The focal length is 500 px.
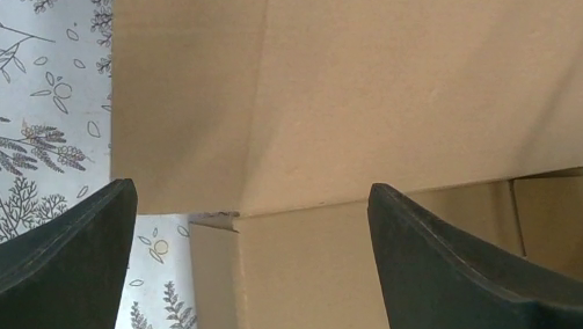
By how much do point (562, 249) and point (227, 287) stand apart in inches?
10.38

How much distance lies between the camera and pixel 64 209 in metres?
0.239

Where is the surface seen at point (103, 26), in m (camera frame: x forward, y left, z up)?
(0.250, 0.098, 0.072)

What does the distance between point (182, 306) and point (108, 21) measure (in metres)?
0.155

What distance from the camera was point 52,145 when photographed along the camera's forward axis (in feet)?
0.777

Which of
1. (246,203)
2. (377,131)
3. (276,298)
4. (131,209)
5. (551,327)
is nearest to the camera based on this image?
(551,327)

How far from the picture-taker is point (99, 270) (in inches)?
4.53

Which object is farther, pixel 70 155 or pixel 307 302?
pixel 307 302

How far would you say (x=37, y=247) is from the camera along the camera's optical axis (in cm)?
9.2

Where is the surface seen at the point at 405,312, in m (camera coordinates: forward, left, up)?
(0.119, -0.026, -0.034)

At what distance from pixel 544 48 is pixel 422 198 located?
0.410 feet

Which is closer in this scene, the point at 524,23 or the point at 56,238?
the point at 56,238

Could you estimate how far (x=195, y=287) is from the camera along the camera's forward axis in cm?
26.6

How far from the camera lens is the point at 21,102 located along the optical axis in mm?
231

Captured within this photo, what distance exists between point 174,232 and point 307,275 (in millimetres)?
74

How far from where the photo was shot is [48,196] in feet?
0.773

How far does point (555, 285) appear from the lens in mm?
80

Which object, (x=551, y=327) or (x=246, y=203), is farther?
(x=246, y=203)

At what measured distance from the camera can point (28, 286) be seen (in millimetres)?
79

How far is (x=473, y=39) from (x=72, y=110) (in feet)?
0.647

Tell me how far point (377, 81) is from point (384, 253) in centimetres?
10.0

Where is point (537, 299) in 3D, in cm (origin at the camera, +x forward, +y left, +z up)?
(6.9, -3.2, -1.8)

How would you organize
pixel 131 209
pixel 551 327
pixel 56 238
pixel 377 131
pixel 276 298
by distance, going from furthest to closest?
pixel 276 298
pixel 377 131
pixel 131 209
pixel 56 238
pixel 551 327
